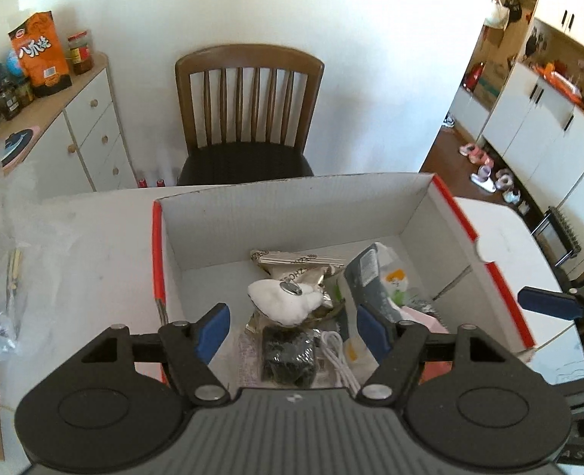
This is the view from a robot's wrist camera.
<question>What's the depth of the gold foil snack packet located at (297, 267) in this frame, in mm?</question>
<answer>281 mm</answer>
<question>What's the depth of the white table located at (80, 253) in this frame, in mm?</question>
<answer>285 mm</answer>
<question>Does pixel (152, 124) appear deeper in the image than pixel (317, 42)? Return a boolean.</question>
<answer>True</answer>
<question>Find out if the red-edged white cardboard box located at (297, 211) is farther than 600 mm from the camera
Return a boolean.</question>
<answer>False</answer>
